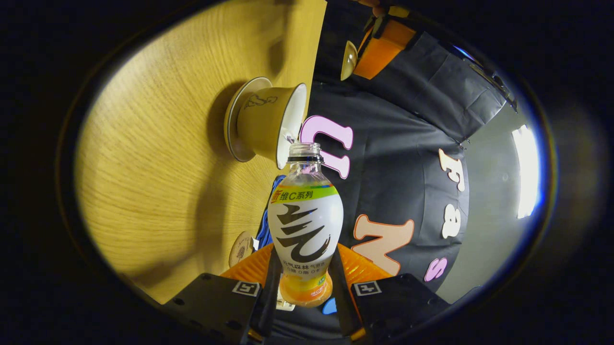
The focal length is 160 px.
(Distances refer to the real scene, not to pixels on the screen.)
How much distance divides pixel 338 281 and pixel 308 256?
31 millimetres

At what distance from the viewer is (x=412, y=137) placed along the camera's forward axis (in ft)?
2.668

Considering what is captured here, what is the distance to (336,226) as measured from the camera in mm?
104

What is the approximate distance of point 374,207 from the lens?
0.676 metres

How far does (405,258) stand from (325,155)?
2.483 feet

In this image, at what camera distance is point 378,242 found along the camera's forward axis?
1.973 feet

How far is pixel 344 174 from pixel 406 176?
37.0 centimetres

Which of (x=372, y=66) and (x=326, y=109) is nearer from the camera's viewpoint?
(x=372, y=66)

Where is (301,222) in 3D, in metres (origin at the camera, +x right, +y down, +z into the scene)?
(-0.003, 0.034, 0.096)

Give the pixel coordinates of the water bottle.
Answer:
(305, 224)

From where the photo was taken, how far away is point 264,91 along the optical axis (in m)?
0.083

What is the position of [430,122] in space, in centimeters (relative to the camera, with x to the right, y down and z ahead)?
(89.3, -43.9, 77.2)

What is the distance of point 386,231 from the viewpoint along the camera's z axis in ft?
2.016

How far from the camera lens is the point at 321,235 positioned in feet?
0.320

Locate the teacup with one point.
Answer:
(269,121)

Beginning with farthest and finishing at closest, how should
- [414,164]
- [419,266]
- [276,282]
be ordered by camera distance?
[414,164]
[419,266]
[276,282]

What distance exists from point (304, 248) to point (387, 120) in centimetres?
97.7

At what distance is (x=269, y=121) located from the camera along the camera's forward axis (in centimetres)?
7.9

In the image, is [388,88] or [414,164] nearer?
[388,88]
